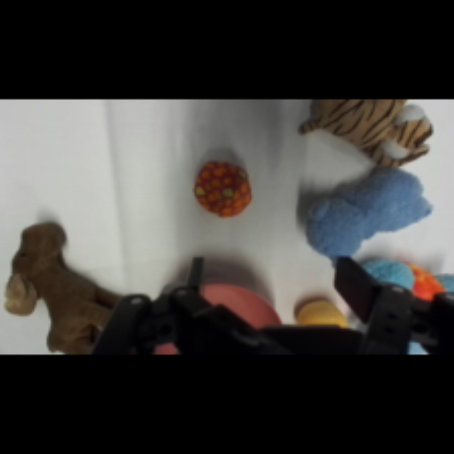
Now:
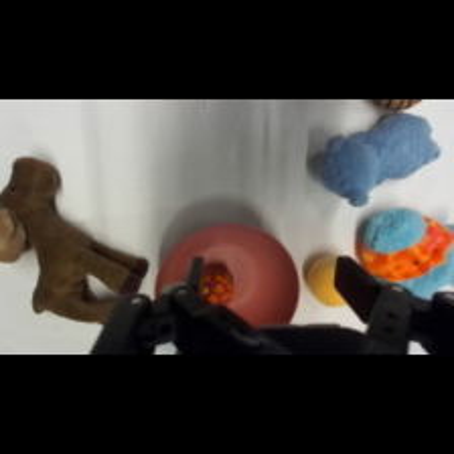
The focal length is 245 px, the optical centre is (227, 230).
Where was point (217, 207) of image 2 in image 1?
[210, 256]
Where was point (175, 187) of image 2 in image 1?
[170, 239]
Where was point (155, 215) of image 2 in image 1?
[152, 265]
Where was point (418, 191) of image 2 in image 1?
[412, 237]
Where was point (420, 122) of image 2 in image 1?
[410, 182]
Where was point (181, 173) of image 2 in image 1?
[175, 227]
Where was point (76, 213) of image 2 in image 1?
[81, 264]
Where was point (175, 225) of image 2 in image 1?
[171, 273]
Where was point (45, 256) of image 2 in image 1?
[55, 310]
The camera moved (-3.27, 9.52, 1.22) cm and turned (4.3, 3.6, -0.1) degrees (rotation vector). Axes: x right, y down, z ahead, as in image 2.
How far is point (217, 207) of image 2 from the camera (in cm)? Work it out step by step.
In image 1: (210, 256)
Lens distortion: small
Corrected for the turn = (210, 256) rotated by (-4.3, -3.6, 0.1) degrees = (194, 275)
Disparity in y = 275 - 207 = 68 px
Pixels from centre = 275 - 230 = 45 px
Depth = (focal length * move down - pixels from centre * move ahead) / disparity = (245 * 9.52 - 45 * 1.22) / 68 = (2332.4 - 54.9) / 68 = 2277.5 / 68 = 33.5 cm
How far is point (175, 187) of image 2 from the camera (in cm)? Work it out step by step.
In image 1: (170, 239)
Lens distortion: small
Corrected for the turn = (170, 239) rotated by (-4.3, -3.6, 0.1) degrees = (153, 258)
Disparity in y = 258 - 187 = 71 px
Pixels from centre = 258 - 230 = 28 px
Depth = (focal length * move down - pixels from centre * move ahead) / disparity = (245 * 9.52 - 28 * 1.22) / 71 = (2332.4 - 34.16) / 71 = 2298.24 / 71 = 32.4 cm
